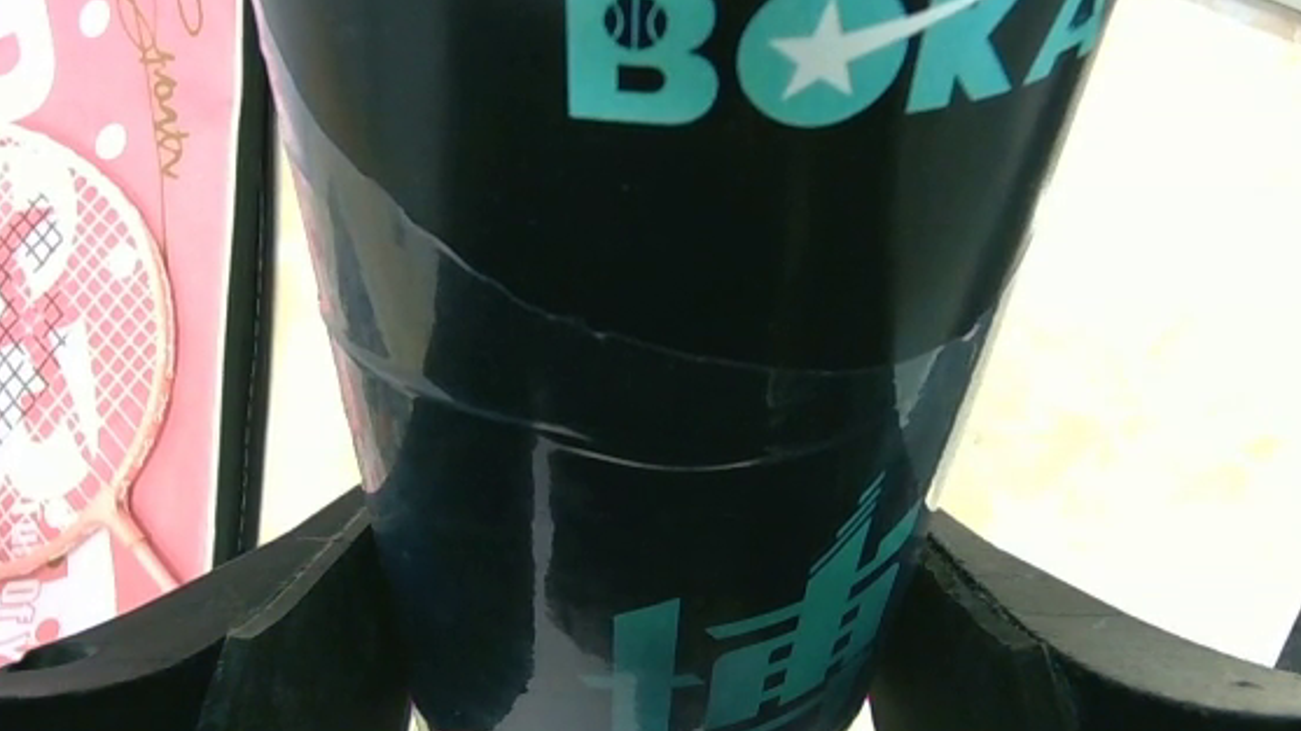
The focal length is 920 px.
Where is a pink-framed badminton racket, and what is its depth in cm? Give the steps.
Position in the image: (19, 274)
Endpoints: (24, 131), (24, 573)
Size in the image = 573 - 131 = 442 px
Actual size: about 21.6 cm
Depth = focal length * actual size / size in the image = 920 * 21.6 / 442 = 45.0 cm
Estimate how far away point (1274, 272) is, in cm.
29.2
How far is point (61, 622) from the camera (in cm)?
39.8
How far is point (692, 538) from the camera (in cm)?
7.7
